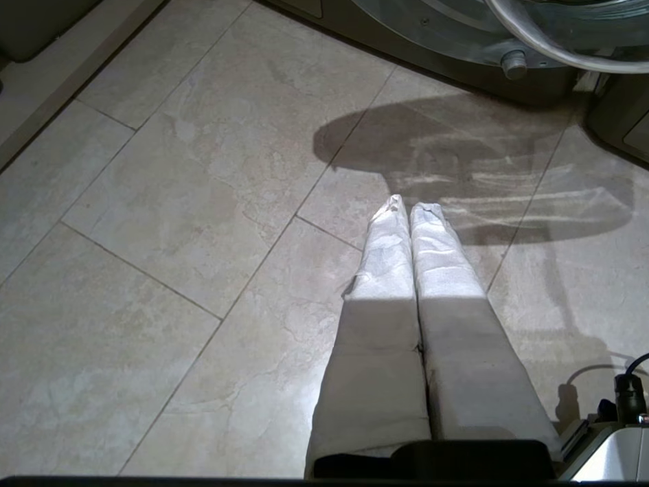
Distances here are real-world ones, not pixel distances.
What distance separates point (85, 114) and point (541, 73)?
802mm

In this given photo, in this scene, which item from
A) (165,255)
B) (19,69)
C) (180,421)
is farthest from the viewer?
(19,69)

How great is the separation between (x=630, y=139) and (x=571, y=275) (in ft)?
0.817

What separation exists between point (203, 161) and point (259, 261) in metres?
0.215

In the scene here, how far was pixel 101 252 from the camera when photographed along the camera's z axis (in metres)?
0.755

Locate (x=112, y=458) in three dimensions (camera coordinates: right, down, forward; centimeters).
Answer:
(-29.1, 29.7, 64.2)

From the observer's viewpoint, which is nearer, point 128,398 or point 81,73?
point 128,398

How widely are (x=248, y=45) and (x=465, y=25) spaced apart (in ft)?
1.913

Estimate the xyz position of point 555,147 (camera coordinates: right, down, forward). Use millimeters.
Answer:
(407, -170, 759)

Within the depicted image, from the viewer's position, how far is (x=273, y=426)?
0.638 meters

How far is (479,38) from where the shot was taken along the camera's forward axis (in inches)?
16.32

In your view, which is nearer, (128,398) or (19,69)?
(128,398)

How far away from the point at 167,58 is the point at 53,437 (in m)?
0.670

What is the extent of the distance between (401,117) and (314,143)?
0.164 meters

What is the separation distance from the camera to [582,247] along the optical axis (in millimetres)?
690

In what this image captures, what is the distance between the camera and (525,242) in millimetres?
703

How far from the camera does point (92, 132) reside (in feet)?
2.758

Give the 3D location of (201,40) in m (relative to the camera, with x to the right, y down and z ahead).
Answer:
(-0.237, -0.395, 0.898)

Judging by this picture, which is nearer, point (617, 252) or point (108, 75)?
point (617, 252)

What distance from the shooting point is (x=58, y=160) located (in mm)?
822

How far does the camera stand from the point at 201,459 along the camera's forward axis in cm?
63.1

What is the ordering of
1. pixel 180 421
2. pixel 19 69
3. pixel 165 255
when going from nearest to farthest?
1. pixel 180 421
2. pixel 165 255
3. pixel 19 69

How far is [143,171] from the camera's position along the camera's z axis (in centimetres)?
80.4
